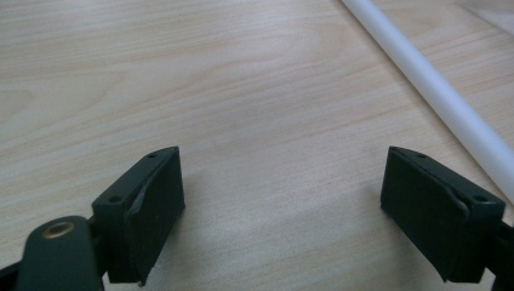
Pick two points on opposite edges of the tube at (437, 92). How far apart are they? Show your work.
Real span ≈ 1.4 cm
Opposite edges: (427, 102), (448, 84)
Span in pixels = √((448 − 427)² + (102 − 84)²) = 28 px
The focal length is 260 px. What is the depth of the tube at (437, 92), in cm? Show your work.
Depth = focal length × real span ÷ span in pixels = 260 × 1.4 ÷ 28 = 13.0 cm
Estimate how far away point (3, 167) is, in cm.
11.2
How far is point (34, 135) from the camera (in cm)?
12.0
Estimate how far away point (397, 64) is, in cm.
14.4
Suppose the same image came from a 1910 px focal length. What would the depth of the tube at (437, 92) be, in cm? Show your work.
Depth = focal length × real span ÷ span in pixels = 1910 × 1.4 ÷ 28 = 95.5 cm
